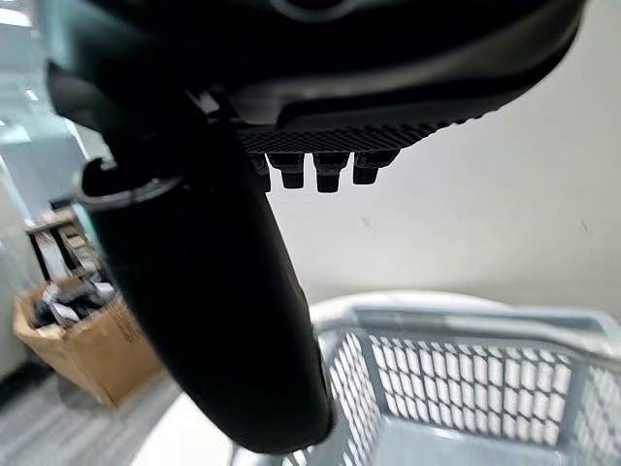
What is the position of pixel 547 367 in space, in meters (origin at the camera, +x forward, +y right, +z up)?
(0.288, 0.236, -0.124)

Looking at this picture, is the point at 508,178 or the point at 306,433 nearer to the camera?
the point at 306,433

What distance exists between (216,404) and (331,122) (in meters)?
0.073

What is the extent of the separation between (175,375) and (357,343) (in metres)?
0.337

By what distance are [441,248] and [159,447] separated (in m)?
0.672

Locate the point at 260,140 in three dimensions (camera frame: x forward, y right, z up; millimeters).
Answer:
(72, -12, 25)

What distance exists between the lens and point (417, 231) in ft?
2.143

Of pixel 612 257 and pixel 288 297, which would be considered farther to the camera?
pixel 612 257

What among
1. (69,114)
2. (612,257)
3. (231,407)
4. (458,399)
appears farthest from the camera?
(612,257)

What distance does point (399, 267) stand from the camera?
2.301ft

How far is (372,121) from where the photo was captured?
6.4cm

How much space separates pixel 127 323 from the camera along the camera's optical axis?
113.4 centimetres

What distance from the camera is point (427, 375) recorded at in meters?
0.360

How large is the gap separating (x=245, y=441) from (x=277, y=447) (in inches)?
0.46

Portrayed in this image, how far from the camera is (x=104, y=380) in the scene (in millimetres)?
1063

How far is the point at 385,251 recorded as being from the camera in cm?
69.9

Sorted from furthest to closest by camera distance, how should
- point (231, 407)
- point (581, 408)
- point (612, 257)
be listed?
point (612, 257), point (581, 408), point (231, 407)

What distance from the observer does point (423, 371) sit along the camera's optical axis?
1.176 ft

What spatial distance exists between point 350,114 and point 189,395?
7.6 cm

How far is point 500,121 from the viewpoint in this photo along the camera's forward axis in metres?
0.527

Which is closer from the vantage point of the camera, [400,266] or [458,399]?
[458,399]

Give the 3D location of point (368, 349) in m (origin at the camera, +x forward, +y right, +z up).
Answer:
(0.378, 0.076, -0.139)
